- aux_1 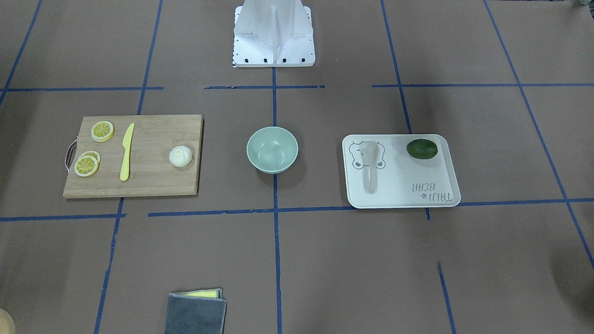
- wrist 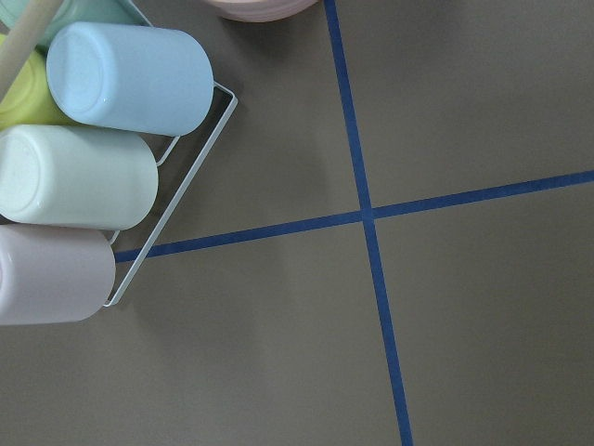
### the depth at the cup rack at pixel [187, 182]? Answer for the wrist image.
I'd estimate 15.7 in.

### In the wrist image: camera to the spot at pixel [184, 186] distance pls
Around 15.7 in.

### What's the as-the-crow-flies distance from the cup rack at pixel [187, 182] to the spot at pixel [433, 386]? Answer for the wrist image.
It comes to 11.3 in.

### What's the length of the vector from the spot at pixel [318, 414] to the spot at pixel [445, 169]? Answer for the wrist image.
Approximately 9.6 in.

